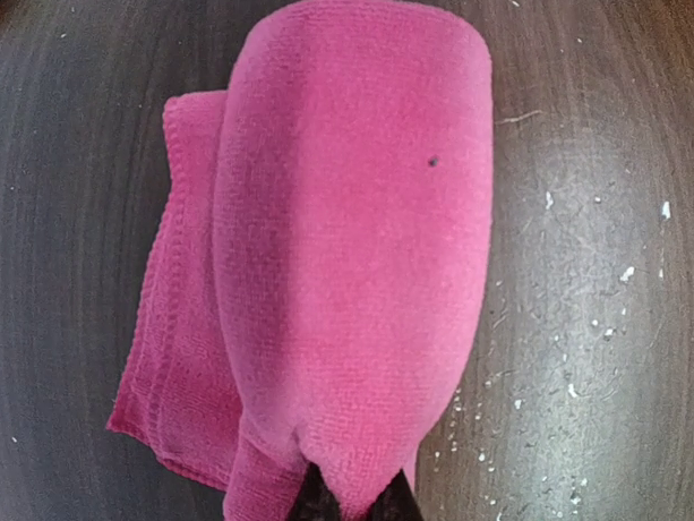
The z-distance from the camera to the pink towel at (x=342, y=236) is seven centimetres.
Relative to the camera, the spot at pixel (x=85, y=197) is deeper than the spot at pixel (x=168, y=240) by three centimetres.
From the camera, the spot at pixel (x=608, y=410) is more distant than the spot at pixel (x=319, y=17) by five centimetres.
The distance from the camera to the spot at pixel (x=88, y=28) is seventeen centimetres.
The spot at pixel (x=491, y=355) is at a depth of twelve centimetres.
